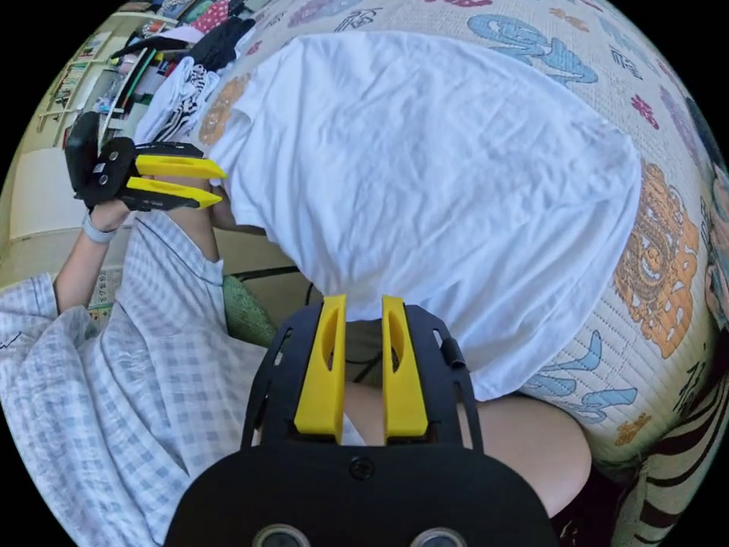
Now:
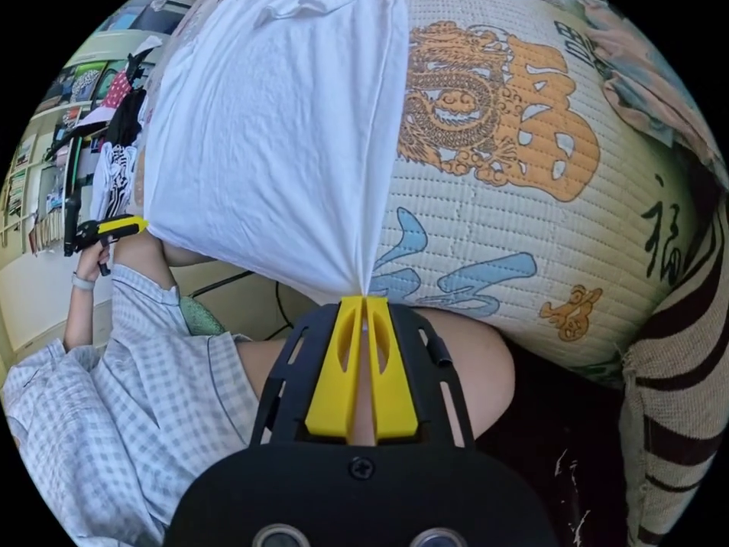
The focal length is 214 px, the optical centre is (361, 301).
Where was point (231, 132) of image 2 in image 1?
[429, 120]
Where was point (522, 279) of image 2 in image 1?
[625, 405]
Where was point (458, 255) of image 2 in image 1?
[607, 381]
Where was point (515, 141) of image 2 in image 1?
[664, 307]
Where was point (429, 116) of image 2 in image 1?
[638, 261]
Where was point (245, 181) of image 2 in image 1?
[439, 198]
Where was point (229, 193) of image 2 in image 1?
[399, 197]
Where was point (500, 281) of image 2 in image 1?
[615, 404]
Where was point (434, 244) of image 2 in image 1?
[600, 368]
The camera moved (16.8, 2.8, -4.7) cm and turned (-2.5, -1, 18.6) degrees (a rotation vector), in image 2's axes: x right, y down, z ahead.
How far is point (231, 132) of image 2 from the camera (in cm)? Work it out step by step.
Same point in image 1: (429, 120)
Lens distortion: too large to triangulate
Depth ≈ 18.7 cm
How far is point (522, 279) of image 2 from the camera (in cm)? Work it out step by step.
Same point in image 1: (625, 405)
Lens distortion: too large to triangulate
Depth ≈ 14.1 cm
